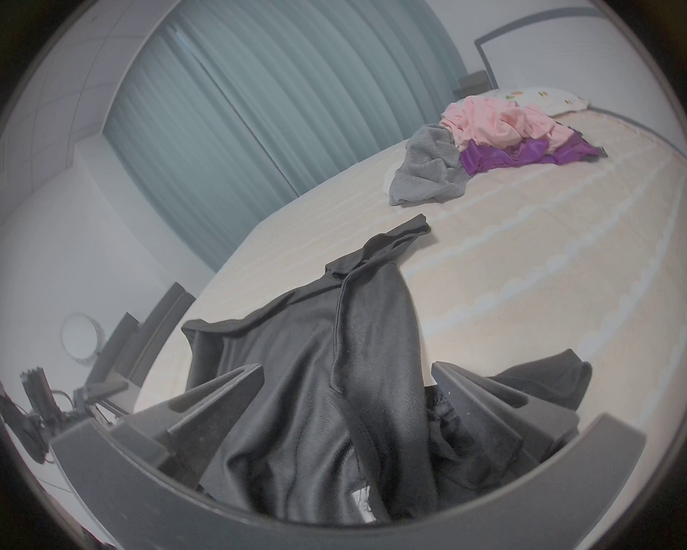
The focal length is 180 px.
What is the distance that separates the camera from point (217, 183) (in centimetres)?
143.3

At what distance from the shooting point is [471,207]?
223 mm

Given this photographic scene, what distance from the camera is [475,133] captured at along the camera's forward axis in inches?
9.18

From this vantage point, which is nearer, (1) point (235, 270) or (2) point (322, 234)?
(2) point (322, 234)

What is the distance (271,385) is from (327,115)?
1.56 m

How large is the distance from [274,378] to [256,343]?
86 millimetres

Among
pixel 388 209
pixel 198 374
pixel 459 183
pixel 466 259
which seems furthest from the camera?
pixel 388 209

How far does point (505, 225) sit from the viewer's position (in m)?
0.17

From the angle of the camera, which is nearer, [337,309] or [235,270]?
[337,309]

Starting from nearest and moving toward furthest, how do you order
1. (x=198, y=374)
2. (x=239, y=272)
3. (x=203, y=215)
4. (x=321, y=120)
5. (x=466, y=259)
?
(x=466, y=259), (x=198, y=374), (x=239, y=272), (x=321, y=120), (x=203, y=215)

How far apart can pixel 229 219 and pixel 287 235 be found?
1.54 m

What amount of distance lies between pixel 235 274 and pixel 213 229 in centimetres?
163.9

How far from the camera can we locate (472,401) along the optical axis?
0.05 metres

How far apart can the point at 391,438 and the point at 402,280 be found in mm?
144

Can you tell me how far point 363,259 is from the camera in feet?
0.73

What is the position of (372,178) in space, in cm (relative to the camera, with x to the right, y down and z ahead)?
(9.9, -32.6, 57.6)

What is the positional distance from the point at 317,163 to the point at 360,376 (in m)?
1.55

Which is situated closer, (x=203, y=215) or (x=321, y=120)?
(x=321, y=120)

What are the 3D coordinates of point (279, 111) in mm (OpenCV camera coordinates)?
(-477, -1217, 1056)

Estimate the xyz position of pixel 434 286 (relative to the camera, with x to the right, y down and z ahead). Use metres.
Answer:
(0.091, 0.011, 0.173)

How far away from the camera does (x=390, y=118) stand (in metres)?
1.07

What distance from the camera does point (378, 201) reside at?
1.321ft

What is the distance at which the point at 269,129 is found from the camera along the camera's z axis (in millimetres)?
1145
